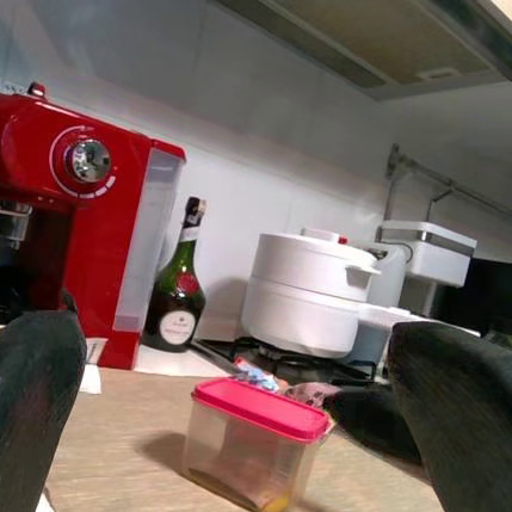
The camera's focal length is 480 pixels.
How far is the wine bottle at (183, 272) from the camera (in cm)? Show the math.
Actual size ≈ 23.5 cm
Edges: (167, 349), (200, 199)
Size in pixels = sqrt((200 - 167)^2 + (349 - 199)^2) = 154 px
Depth = focal length * actual size / size in pixels = 480 * 23.5 / 154 = 73.2 cm
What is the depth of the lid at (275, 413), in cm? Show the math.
Actual size ≈ 9.3 cm
Edges: (198, 384), (324, 431)
Size in pixels = sqrt((324 - 198)^2 + (431 - 384)^2) = 134 px
Depth = focal length * actual size / size in pixels = 480 * 9.3 / 134 = 33.3 cm
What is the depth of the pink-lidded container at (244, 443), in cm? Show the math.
Actual size ≈ 8.9 cm
Edges: (190, 420), (309, 471)
Size in pixels = sqrt((309 - 190)^2 + (471 - 420)^2) = 129 px
Depth = focal length * actual size / size in pixels = 480 * 8.9 / 129 = 33.1 cm
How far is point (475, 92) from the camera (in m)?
0.905
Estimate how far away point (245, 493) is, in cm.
32.5
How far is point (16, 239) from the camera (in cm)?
54.6
